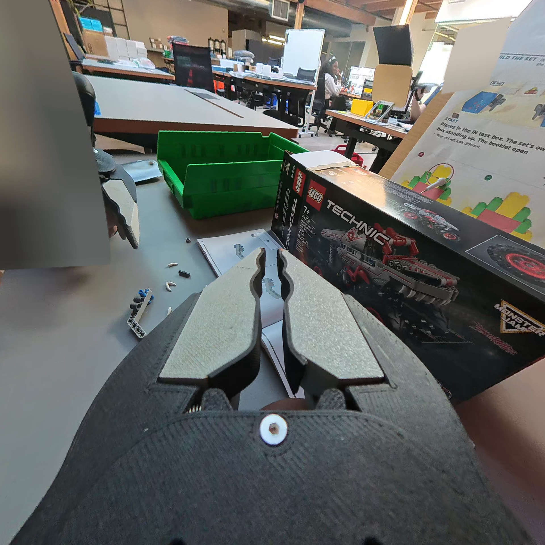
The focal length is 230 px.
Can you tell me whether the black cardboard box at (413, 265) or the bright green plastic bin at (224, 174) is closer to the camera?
That's the black cardboard box.

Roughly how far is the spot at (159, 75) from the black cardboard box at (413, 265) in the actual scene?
2988 mm

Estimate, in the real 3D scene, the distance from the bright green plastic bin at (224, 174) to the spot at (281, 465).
They're about 412 mm apart.

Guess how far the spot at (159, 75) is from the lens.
Looks like 2191 mm.

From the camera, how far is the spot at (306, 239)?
Somewhere near 328 mm.

